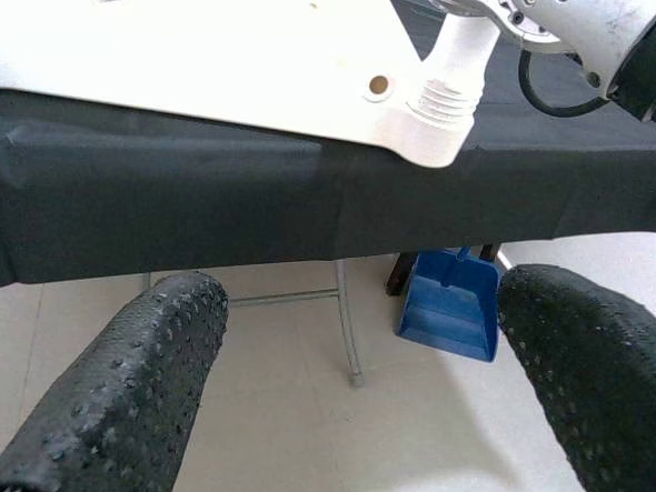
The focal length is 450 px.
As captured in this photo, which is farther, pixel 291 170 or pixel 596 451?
pixel 291 170

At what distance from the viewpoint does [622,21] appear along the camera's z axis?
16.4cm

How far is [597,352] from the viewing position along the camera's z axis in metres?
0.072

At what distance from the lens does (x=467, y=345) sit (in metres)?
1.120

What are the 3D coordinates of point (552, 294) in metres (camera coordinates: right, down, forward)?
(0.043, 0.009, 0.087)

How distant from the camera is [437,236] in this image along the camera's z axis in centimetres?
42.0

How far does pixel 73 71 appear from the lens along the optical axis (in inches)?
11.55

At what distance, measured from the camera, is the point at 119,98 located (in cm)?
30.3

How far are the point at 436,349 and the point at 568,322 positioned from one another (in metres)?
1.113

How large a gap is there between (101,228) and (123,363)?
28.4 centimetres

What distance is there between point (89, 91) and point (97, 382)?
11.65 inches

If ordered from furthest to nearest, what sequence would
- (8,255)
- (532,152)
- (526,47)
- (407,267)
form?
(407,267)
(532,152)
(8,255)
(526,47)

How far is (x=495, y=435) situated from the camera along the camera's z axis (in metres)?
0.977

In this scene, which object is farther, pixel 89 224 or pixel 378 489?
pixel 378 489

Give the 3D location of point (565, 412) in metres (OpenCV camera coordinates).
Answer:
(0.040, 0.029, 0.077)

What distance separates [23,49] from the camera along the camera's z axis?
0.284m

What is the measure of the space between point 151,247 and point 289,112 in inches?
5.55

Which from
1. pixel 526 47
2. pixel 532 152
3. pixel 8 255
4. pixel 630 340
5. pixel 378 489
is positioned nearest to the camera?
pixel 630 340

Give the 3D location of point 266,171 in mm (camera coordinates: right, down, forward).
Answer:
(-45, -54, 329)

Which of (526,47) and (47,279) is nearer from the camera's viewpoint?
(526,47)

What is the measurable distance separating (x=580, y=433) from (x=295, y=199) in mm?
290

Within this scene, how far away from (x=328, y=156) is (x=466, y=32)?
12.3cm

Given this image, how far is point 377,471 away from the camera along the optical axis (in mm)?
865
